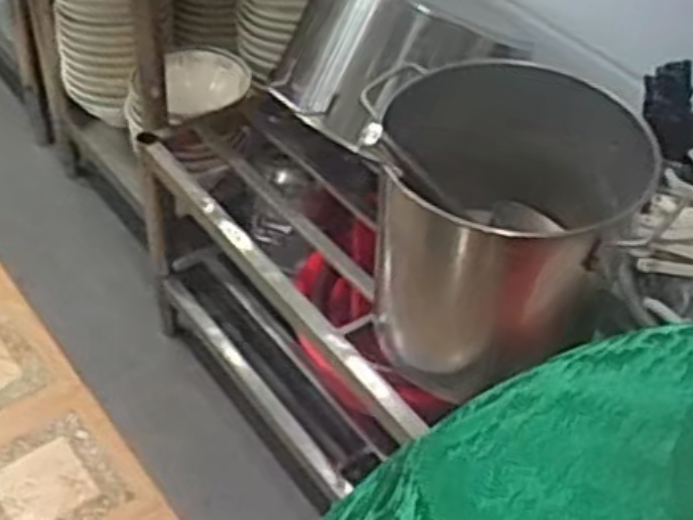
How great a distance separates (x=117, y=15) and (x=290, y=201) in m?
0.435

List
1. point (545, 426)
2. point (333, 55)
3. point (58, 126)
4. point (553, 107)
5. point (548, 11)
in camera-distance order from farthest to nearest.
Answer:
point (58, 126), point (548, 11), point (333, 55), point (553, 107), point (545, 426)

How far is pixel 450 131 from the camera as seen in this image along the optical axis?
3.882 ft

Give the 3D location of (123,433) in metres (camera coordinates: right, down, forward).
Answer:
(-0.370, 0.287, 1.614)

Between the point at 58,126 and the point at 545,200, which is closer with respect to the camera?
the point at 545,200

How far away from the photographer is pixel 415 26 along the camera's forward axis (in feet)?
4.060

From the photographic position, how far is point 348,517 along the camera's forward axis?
27.0 centimetres

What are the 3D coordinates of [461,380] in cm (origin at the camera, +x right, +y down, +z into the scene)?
(13.4, 14.0, 114.3)

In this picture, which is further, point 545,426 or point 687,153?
point 687,153

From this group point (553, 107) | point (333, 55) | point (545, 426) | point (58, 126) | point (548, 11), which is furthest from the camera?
point (58, 126)

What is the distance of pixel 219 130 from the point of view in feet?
5.196

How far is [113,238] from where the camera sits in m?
1.944

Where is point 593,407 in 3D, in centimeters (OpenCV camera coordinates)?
(5.7, 3.4, 22.8)

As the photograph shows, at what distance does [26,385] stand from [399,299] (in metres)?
0.775

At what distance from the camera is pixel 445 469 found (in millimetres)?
224

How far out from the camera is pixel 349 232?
1.576 meters

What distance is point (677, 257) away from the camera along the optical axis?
1125 millimetres

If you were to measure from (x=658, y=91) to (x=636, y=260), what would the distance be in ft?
0.775

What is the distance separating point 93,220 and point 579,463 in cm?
184.4

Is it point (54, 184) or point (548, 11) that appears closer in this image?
point (548, 11)

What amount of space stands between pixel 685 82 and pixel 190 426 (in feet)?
2.993

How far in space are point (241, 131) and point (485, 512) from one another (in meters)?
1.409

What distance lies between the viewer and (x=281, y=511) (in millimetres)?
1501
